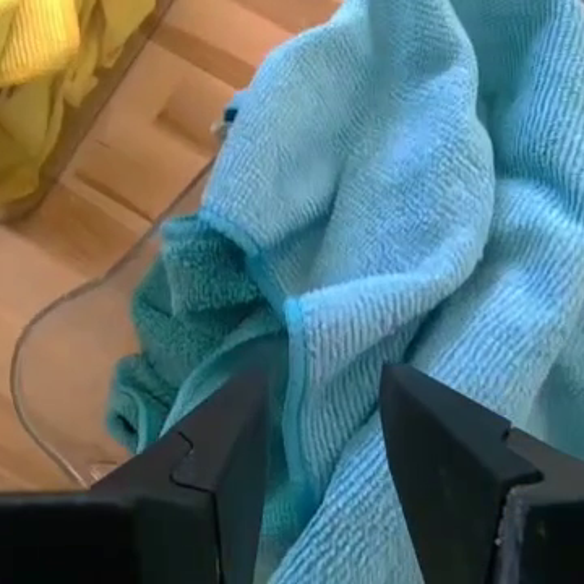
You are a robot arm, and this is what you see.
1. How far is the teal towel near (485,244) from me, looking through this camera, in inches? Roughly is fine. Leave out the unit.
6
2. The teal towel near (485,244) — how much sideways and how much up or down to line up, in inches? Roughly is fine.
2 to the right, 1 up
